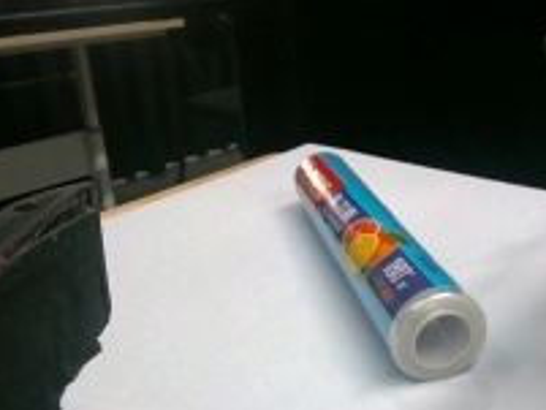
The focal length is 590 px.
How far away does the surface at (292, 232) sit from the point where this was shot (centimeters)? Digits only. 57.5
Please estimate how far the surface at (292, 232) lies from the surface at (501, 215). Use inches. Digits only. 8.2
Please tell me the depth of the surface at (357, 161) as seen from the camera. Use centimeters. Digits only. 76.5
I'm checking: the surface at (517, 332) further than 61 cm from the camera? no
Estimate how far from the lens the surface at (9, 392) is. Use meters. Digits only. 0.073
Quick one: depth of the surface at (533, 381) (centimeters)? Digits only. 34.4
